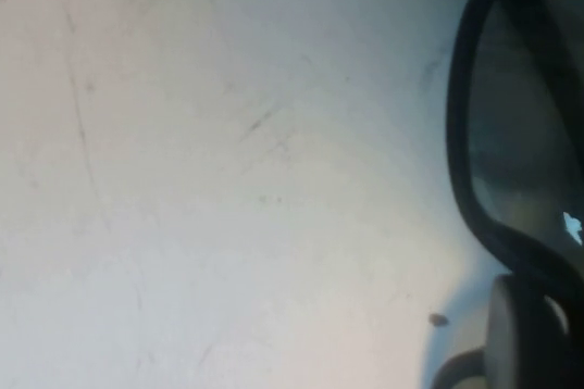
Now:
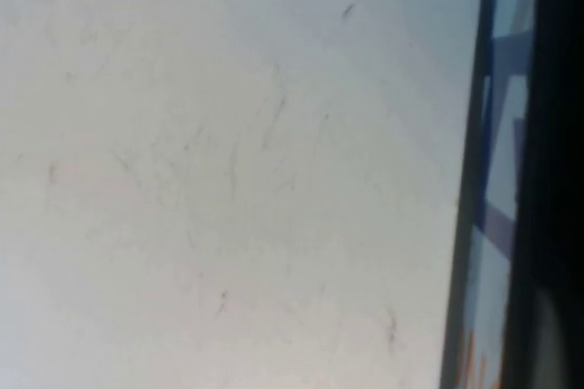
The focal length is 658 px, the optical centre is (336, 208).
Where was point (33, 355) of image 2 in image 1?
out of view
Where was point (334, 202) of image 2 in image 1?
out of view
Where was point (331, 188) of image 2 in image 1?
out of view
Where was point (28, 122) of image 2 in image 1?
out of view
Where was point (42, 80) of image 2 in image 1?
out of view
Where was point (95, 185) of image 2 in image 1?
out of view
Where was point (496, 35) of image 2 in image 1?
out of view
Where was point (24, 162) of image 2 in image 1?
out of view
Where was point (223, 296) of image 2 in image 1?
out of view
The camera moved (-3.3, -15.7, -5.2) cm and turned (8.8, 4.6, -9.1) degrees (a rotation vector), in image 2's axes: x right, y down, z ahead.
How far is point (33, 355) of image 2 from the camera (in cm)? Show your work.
Same point in image 1: out of view, so can't triangulate
Estimated depth ≈ 16.8 cm
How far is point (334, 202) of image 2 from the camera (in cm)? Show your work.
Same point in image 1: out of view, so can't triangulate
Estimated depth ≈ 16.3 cm
